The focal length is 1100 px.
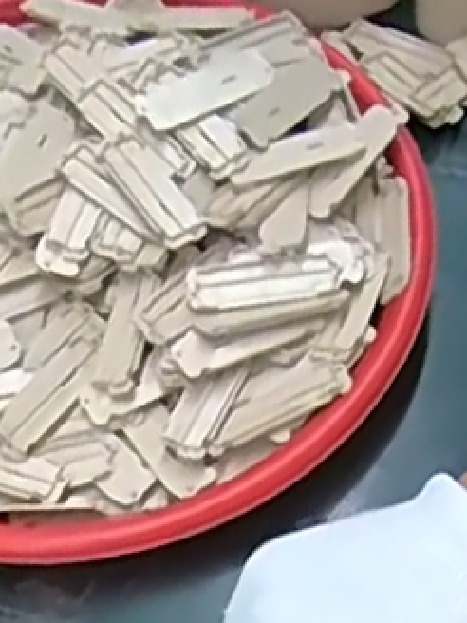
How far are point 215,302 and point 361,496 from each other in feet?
0.312

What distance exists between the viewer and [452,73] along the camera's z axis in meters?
0.531

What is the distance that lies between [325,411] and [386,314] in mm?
50

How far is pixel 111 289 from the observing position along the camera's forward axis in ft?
1.489

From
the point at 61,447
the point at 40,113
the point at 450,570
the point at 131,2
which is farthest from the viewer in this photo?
the point at 131,2

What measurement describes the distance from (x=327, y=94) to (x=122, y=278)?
126 millimetres

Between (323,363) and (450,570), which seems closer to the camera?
(450,570)

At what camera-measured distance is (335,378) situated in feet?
1.374

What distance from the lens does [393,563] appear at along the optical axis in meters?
0.246

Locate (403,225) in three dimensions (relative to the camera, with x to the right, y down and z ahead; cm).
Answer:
(7.0, -3.5, 45.9)

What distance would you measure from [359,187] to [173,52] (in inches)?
4.09

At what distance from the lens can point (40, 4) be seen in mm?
534

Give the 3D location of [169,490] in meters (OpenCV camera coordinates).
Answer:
(-0.024, 0.068, 0.412)

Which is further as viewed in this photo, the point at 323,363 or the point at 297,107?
the point at 297,107

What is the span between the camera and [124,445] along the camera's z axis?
423 mm

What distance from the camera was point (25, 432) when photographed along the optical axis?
42.2 cm

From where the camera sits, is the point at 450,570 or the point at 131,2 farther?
the point at 131,2

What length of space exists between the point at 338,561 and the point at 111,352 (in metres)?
0.199

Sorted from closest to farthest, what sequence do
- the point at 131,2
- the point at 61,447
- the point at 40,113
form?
the point at 61,447 < the point at 40,113 < the point at 131,2

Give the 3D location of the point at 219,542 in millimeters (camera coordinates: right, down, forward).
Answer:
(-5, 87, 408)

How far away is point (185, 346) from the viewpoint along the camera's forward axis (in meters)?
0.425

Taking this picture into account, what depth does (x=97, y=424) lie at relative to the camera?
427 mm

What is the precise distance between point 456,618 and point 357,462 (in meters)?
0.187
